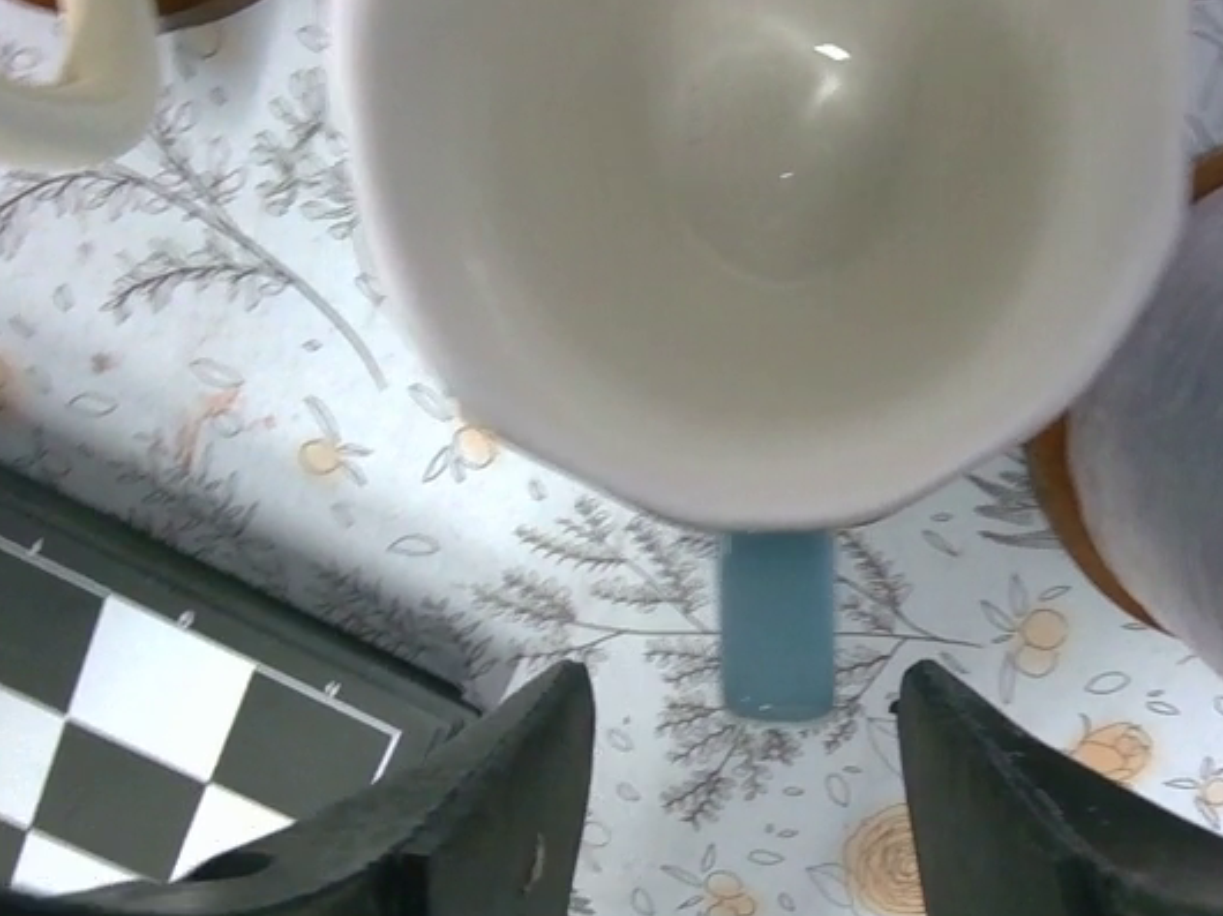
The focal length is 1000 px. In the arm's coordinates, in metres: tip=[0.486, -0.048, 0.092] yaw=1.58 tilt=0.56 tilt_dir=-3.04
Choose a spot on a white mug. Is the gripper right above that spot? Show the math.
White mug: pixel (65, 123)
Where the gripper would land: (768, 520)
Offset right in the picture ~ -0.112 m
Offset up in the picture ~ 0.082 m
Picture right, in the arm's axes = (cos(yaw), sin(yaw)) = (cos(1.58), sin(1.58)) = (-0.009, 1.000)
Picture up, in the arm's axes = (-sin(yaw), cos(yaw)) = (-1.000, -0.009)
Move = offset right * picture right + offset up * picture up = -0.112 * (-0.009, 1.000) + 0.082 * (-1.000, -0.009) = (-0.081, -0.113) m
Goal = tip + move = (0.486, -0.048) + (-0.081, -0.113) = (0.405, -0.161) m
Distance to move = sqrt((-0.081)**2 + (-0.113)**2) = 0.139 m
Lined up (within 0.02 m)? 0.139 >= 0.02, so no
